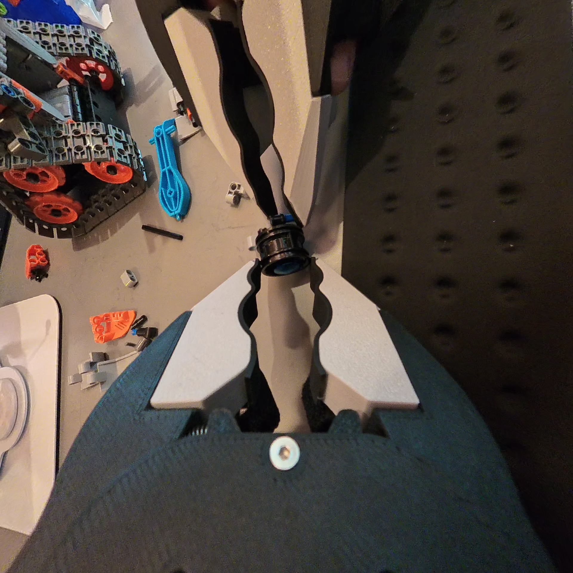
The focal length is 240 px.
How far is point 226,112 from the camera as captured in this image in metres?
0.116

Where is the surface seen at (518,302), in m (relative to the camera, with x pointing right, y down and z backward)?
(0.097, 0.007, -0.101)

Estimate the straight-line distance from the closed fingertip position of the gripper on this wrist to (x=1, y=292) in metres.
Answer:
0.387

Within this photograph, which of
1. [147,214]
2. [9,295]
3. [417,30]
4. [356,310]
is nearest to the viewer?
[356,310]

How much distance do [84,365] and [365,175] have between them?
251 mm

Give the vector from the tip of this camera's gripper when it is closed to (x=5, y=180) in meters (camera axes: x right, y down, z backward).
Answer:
(-0.218, -0.067, -0.035)

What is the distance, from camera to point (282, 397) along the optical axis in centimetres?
15.4

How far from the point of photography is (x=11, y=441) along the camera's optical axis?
9.57 inches

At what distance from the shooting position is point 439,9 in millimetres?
125

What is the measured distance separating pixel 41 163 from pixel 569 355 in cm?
31.6

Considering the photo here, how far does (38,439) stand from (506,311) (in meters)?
0.387

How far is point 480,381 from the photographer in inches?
4.03

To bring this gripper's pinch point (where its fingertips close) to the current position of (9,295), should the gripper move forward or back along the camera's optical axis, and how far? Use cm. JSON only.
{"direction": "forward", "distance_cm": 14.2}

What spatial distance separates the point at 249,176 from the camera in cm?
13.2

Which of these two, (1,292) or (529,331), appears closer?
(529,331)

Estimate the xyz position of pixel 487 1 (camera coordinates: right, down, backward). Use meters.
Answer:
(0.098, -0.140, -0.118)

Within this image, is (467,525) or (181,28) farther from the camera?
(181,28)

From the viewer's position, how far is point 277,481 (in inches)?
1.78

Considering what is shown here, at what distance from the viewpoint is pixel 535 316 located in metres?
0.098

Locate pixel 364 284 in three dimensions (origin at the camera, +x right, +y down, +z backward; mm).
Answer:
(41, -1, -125)

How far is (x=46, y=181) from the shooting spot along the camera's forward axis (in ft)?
0.660

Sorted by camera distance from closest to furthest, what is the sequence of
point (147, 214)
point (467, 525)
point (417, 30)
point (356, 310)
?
point (467, 525) → point (356, 310) → point (417, 30) → point (147, 214)

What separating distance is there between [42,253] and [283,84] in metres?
0.323

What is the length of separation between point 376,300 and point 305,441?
0.281ft

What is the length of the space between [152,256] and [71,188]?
4.49 inches

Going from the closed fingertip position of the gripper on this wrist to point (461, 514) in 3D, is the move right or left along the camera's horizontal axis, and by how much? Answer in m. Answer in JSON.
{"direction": "right", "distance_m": 0.030}

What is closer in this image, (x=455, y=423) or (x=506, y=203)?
(x=455, y=423)
